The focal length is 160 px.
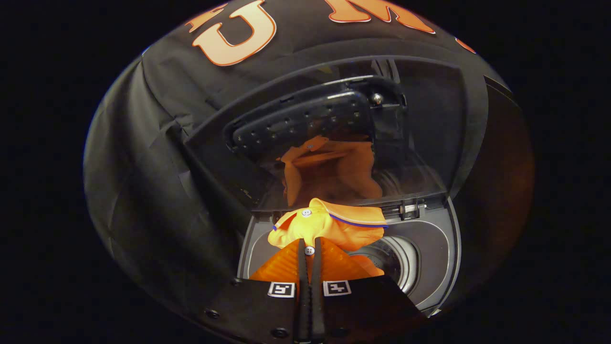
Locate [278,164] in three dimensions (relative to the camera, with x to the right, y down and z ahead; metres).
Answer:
(-0.041, -0.021, 0.204)

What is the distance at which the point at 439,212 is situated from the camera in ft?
0.561

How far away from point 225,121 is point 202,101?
563 millimetres

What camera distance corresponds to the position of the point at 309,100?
134 mm

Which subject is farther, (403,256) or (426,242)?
(403,256)

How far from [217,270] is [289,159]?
2.699 feet

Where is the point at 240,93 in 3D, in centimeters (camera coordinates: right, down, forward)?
(-25.7, -36.3, 46.0)

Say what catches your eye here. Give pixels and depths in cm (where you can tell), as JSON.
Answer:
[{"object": "booth wall", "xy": [157, 134]}, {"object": "top-loading washing machine", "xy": [429, 238], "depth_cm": 17.1}, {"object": "orange shirt", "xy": [334, 224]}]

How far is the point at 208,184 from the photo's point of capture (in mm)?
624

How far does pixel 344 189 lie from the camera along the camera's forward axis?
217 mm

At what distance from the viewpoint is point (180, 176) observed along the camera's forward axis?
0.508 meters

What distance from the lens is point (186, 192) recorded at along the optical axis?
1.750ft

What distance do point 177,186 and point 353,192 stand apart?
0.692 metres

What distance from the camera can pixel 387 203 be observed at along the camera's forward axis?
8.31 inches

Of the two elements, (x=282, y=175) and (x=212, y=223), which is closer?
(x=282, y=175)

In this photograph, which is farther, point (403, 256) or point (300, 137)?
point (403, 256)

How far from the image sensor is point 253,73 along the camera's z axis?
389mm

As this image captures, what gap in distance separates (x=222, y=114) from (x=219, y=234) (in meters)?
0.746
